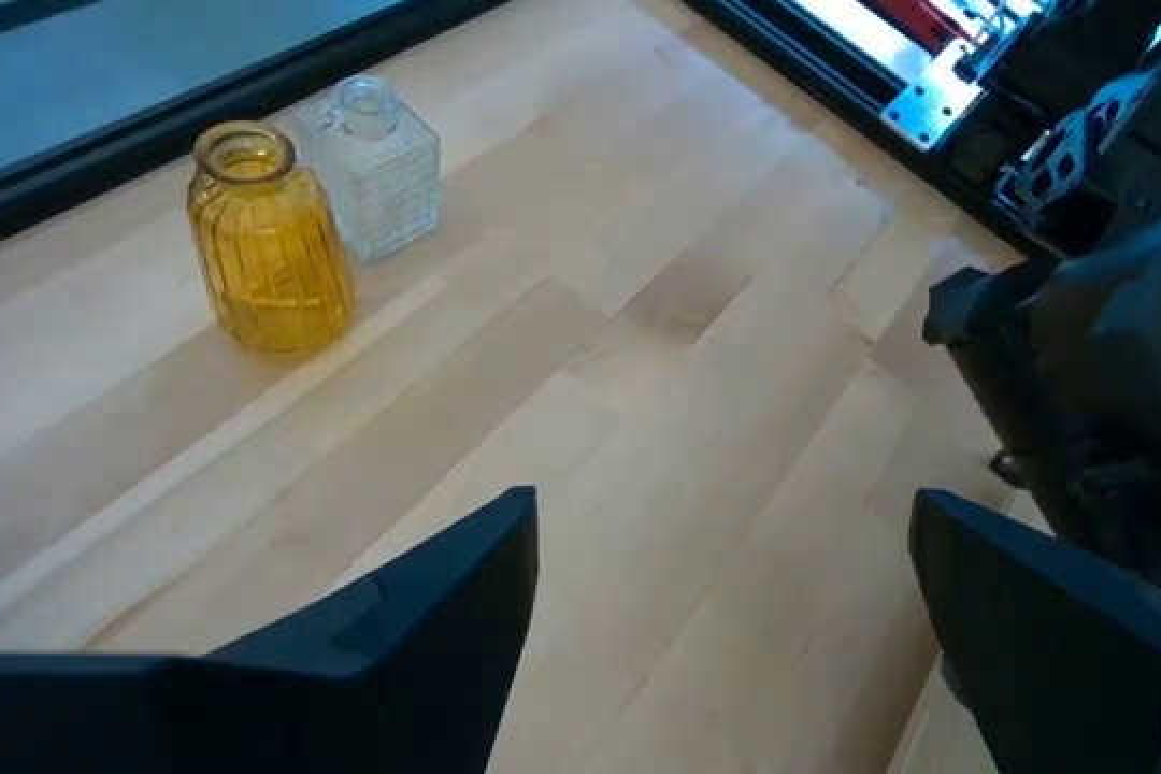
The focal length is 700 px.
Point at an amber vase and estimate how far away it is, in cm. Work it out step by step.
Location: (278, 280)
Opposite edges: (237, 122), (296, 349)
Span in the image = √((296 − 237)² + (349 − 122)²) = 235 px
Actual span ≈ 11.2 cm
Depth = focal length × actual span ÷ span in the image = 700 × 11.2 ÷ 235 = 33.4 cm
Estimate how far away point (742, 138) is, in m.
0.548
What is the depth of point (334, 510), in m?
0.330
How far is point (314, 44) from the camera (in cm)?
44.4
